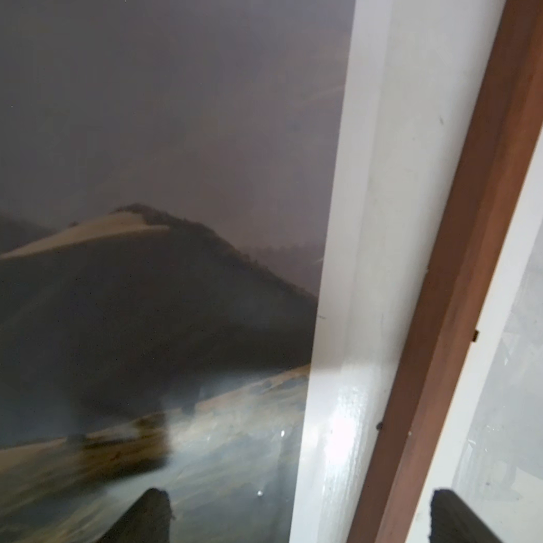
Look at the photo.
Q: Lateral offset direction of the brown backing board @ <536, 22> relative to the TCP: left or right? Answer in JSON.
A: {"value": "right"}
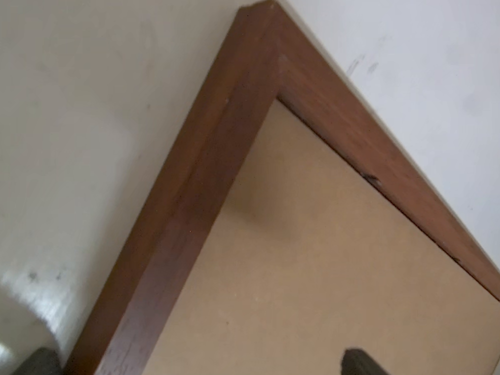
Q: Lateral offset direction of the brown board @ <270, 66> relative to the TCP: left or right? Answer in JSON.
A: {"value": "right"}
